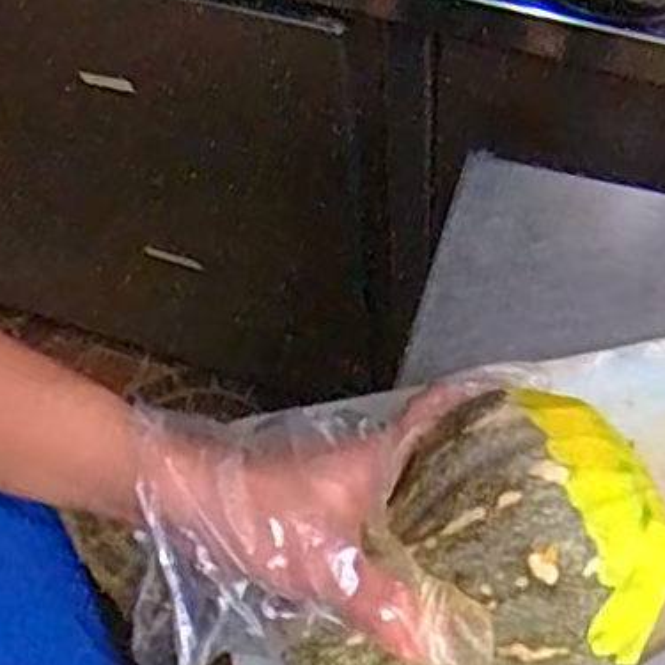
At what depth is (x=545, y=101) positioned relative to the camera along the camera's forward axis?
0.727 metres

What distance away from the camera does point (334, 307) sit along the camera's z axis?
0.947 meters

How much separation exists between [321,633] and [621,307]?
0.837ft

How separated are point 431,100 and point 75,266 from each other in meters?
0.425

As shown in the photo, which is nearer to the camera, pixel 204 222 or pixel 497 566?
pixel 497 566

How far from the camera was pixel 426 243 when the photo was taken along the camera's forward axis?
861 millimetres

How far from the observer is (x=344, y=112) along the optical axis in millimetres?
795

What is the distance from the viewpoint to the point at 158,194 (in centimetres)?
93.4

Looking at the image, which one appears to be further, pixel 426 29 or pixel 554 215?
pixel 426 29

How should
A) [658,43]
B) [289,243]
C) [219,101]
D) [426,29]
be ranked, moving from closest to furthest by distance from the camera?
1. [658,43]
2. [426,29]
3. [219,101]
4. [289,243]

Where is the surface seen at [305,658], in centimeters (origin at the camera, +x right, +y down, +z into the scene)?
(-0.9, 11.5, 38.6)

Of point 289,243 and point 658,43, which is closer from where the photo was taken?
point 658,43

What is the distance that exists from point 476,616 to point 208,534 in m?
0.096

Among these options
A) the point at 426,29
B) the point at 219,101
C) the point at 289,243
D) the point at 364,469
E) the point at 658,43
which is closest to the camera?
the point at 364,469

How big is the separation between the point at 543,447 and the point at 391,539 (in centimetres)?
6.5

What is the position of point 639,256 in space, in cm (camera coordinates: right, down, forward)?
(16.6, -4.1, 55.2)

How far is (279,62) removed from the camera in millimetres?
772

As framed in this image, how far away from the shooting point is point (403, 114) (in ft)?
2.525

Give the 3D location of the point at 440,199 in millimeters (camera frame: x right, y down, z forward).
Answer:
(87, -107, 825)

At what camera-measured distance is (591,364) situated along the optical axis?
1.647 ft

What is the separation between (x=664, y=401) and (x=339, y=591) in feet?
0.669

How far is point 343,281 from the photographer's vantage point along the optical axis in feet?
3.044

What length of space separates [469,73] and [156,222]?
35.3 cm
